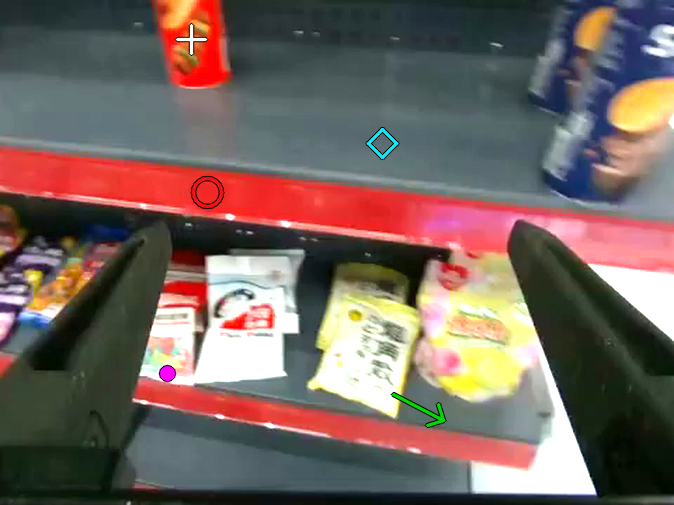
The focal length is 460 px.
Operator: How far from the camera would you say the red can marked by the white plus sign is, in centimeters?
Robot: 46 centimetres
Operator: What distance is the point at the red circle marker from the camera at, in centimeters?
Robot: 39 centimetres
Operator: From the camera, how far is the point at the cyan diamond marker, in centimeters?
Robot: 42 centimetres
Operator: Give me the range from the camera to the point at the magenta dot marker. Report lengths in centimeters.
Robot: 70 centimetres
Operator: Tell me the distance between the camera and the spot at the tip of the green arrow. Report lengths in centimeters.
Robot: 69 centimetres
